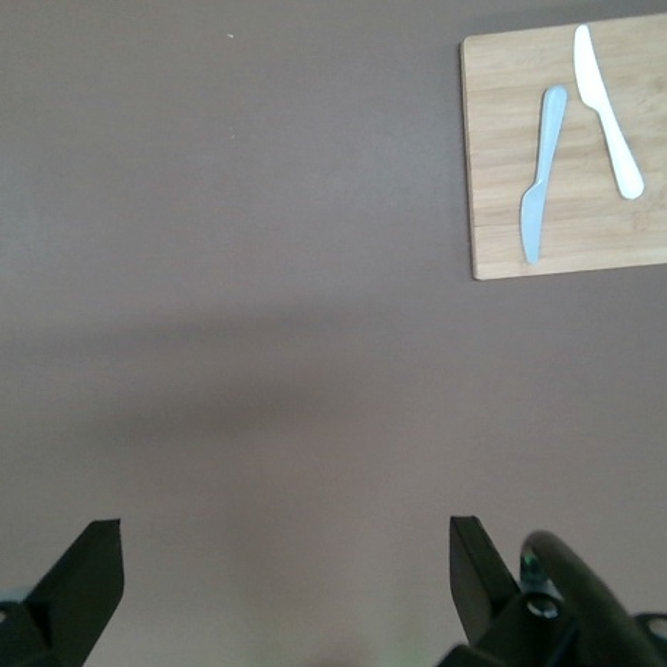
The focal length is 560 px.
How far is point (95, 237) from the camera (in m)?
0.596
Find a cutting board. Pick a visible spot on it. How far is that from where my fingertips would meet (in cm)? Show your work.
Where the fingertips would meet: pixel (285, 526), depth: about 16.4 cm
Cutting board: pixel (621, 220), depth: about 56.0 cm
Ahead = object depth - fingertip depth = 56.0 - 16.4 = 39.6 cm
Right of the fingertips: about 31.4 cm
Down from the fingertips: about -16.5 cm
Total distance = sqrt(ahead^2 + right^2 + down^2) = sqrt(39.6^2 + 31.4^2 + (-16.5)^2) = 53.2 cm
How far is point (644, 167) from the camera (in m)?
0.551
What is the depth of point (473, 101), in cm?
54.9
